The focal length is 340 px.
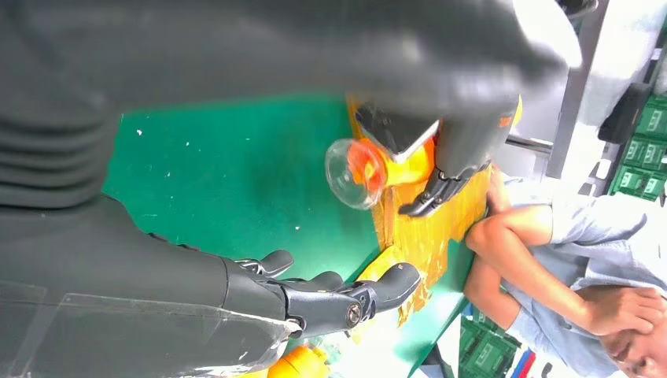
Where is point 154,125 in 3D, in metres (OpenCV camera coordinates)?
(-0.118, -0.045, 0.224)

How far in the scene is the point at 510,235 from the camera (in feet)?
2.118

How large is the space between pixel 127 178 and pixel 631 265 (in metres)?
0.767

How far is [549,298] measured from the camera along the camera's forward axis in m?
0.609

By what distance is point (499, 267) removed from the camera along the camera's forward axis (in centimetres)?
65.5

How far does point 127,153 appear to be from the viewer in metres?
0.217

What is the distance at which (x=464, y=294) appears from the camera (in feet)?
2.659

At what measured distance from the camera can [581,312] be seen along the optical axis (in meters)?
0.583

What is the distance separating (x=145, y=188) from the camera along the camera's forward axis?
0.763 feet

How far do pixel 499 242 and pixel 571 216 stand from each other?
13.9 cm

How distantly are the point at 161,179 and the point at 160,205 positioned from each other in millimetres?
20

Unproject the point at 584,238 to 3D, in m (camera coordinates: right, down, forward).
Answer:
(0.474, 0.084, 0.628)

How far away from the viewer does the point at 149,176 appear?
0.762 feet

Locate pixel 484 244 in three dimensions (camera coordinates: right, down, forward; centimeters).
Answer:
(30.0, 10.1, 66.5)

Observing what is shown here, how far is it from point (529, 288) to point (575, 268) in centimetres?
11.4

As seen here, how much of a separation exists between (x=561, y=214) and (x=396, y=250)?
1.219ft

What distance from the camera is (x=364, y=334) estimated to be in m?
0.521
